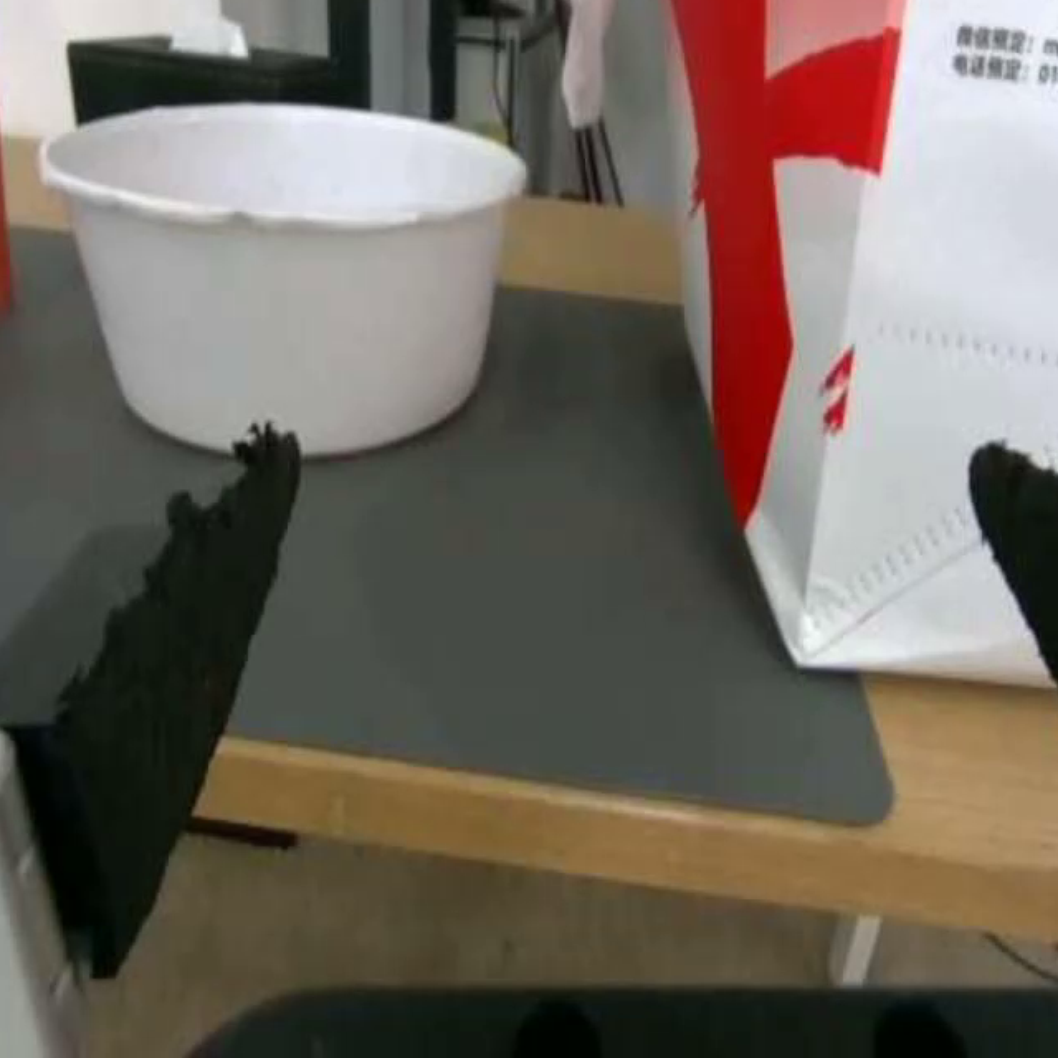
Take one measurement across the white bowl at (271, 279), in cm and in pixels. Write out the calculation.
True size ≈ 18.2 cm
Endpoints: (85, 269), (493, 291)
Apparent size = √((493 − 85)² + (291 − 269)²) = 409 px
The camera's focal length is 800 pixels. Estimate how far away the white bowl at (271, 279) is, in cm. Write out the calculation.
Distance from the camera = focal length × true size / apparent size = 800 × 18.2 / 409 = 35.6 cm
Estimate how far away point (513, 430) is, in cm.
43.6
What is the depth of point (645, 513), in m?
0.386
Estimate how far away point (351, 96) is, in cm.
99.4
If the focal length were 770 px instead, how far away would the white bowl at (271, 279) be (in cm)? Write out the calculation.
Distance from the camera = focal length × true size / apparent size = 770 × 18.2 / 409 = 34.3 cm
